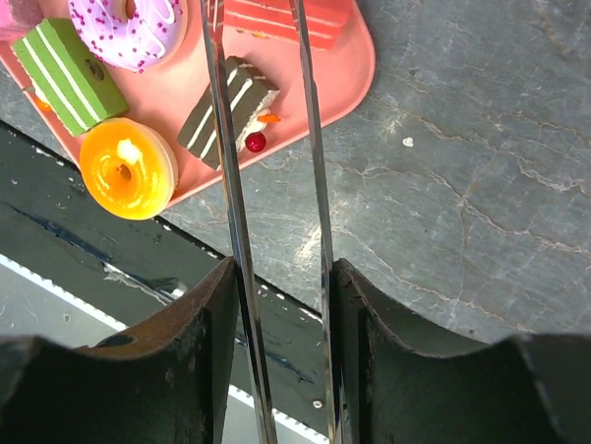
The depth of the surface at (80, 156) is 25.8 cm.
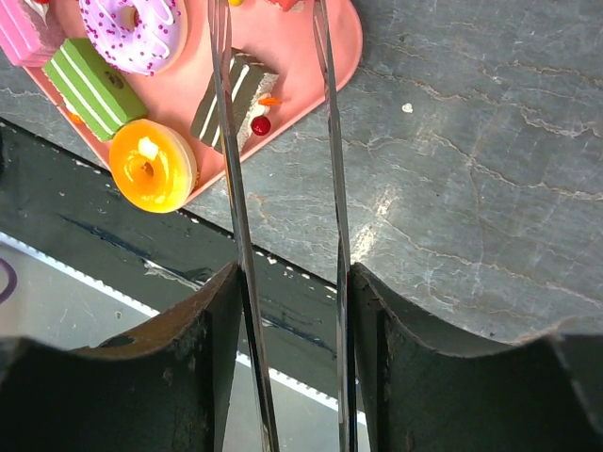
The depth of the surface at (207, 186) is 28.6 cm.
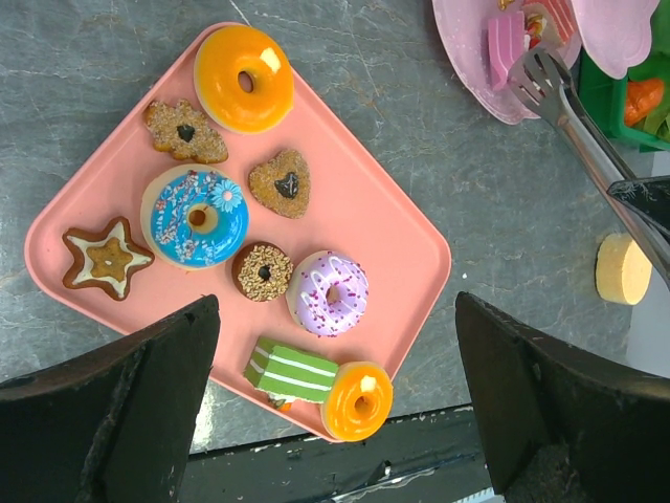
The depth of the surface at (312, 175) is 33.6 cm.
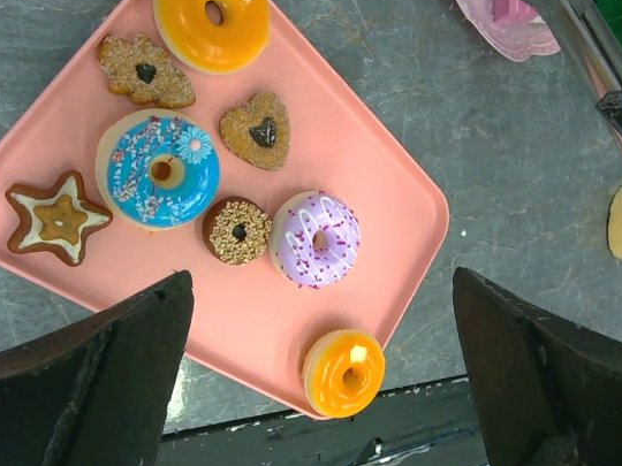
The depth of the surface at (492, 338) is 11.1 cm.
